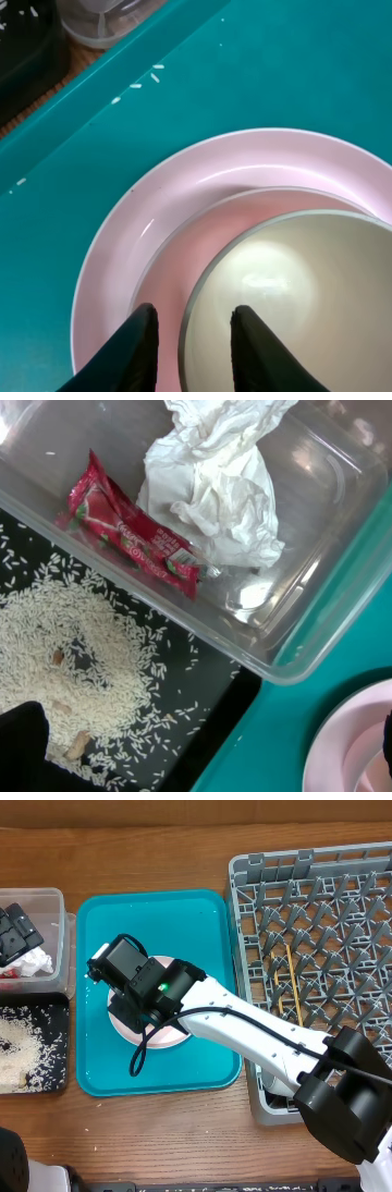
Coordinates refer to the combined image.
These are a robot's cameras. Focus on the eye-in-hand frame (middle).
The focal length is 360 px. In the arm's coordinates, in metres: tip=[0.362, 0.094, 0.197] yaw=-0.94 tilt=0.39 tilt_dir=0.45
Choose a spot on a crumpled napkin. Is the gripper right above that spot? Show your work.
Crumpled napkin: pixel (211, 493)
Spot straight below the gripper: (202, 643)
Error right in the image ≈ 0.008 m
Error up in the image ≈ 0.097 m
Image right, in the arm's axes = (cos(yaw), sin(yaw)) = (cos(-0.94), sin(-0.94)) = (0.590, -0.808)
Image up, in the arm's axes = (-sin(yaw), cos(yaw)) = (0.808, 0.590)
Move = error right × image right + error up × image up = 0.008 × (0.590, -0.808) + 0.097 × (0.808, 0.590) = (0.083, 0.051) m
New position = tip + move = (0.362, 0.094) + (0.083, 0.051) = (0.445, 0.145) m
Length of the move = √(0.083² + 0.051²) = 0.097 m
Lined up (within 0.02 m)? 0.097 ≥ 0.02, so no
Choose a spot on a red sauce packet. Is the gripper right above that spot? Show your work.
Red sauce packet: pixel (130, 524)
Spot straight below the gripper: (202, 643)
Error right in the image ≈ -0.051 m
Error up in the image ≈ 0.074 m
Image right, in the arm's axes = (cos(yaw), sin(yaw)) = (cos(-0.94), sin(-0.94)) = (0.590, -0.808)
Image up, in the arm's axes = (-sin(yaw), cos(yaw)) = (0.808, 0.590)
Move = error right × image right + error up × image up = -0.051 × (0.590, -0.808) + 0.074 × (0.808, 0.590) = (0.030, 0.085) m
New position = tip + move = (0.362, 0.094) + (0.030, 0.085) = (0.392, 0.179) m
Length of the move = √(0.030² + 0.085²) = 0.090 m
Lined up (within 0.02 m)? 0.090 ≥ 0.02, so no
